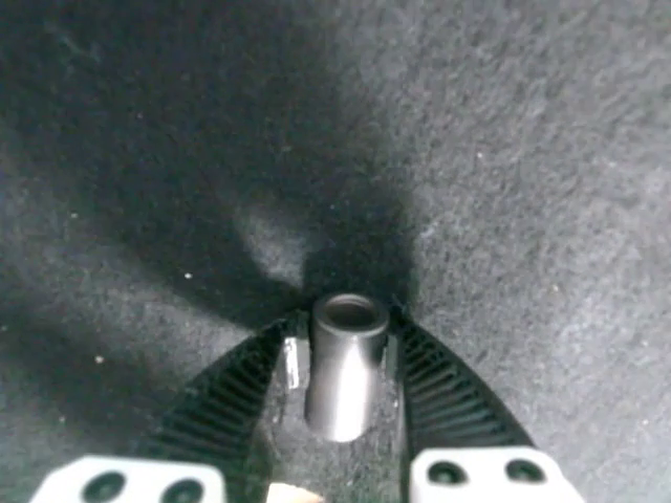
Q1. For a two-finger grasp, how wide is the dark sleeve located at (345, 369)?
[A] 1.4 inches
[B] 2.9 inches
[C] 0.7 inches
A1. [C] 0.7 inches

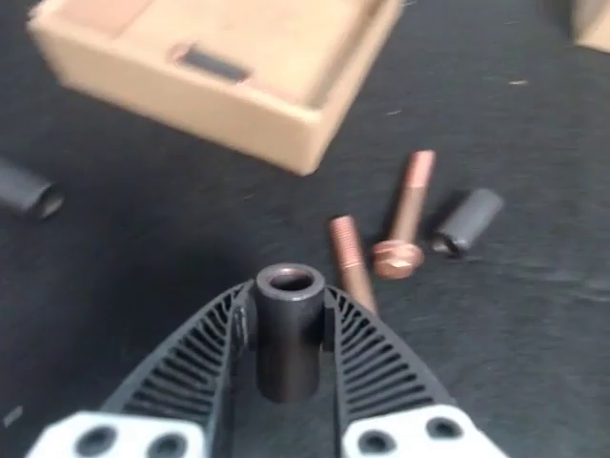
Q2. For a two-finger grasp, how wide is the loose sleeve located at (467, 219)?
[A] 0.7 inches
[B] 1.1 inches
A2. [A] 0.7 inches

